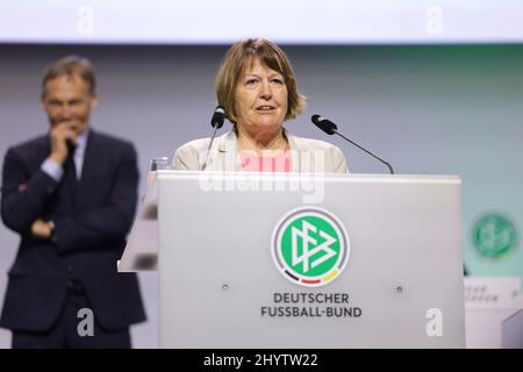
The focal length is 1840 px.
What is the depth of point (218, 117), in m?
5.258
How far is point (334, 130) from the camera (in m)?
5.309
